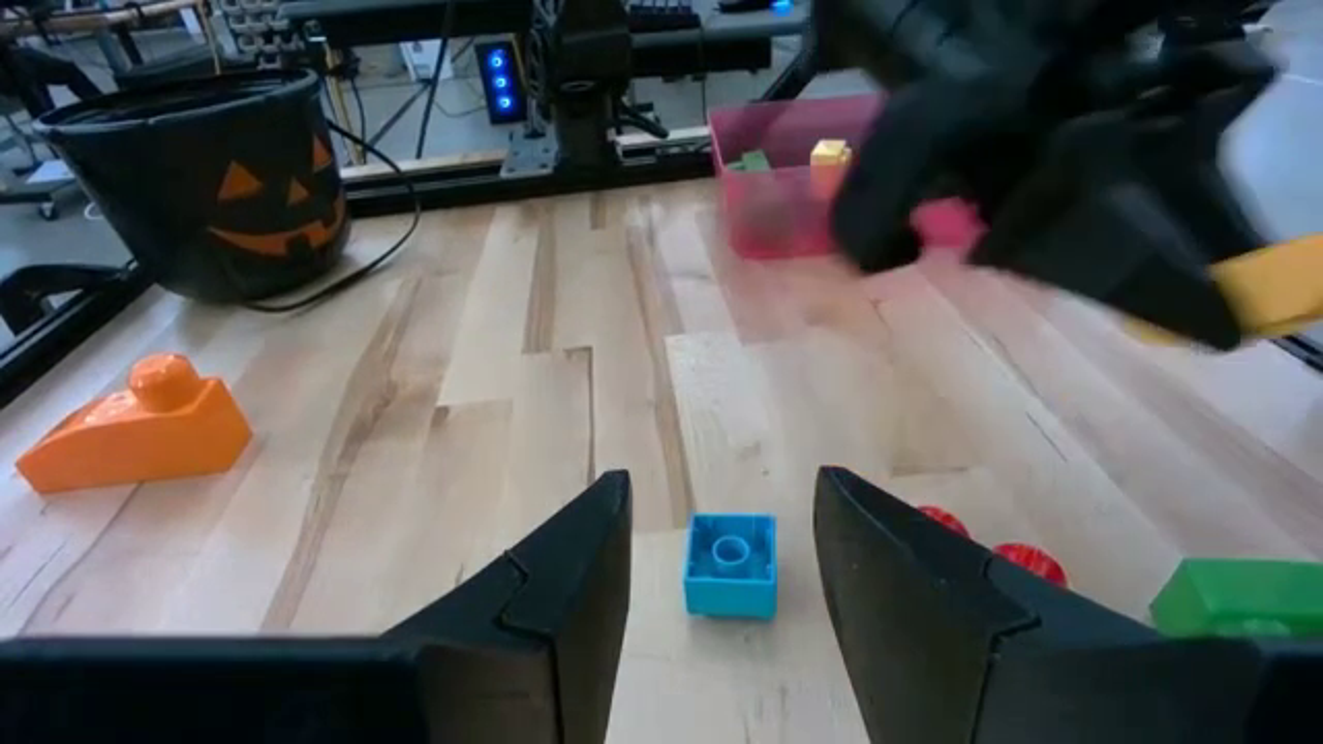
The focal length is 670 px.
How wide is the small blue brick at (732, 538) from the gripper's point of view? 32 millimeters
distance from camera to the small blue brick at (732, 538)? 245 millimeters
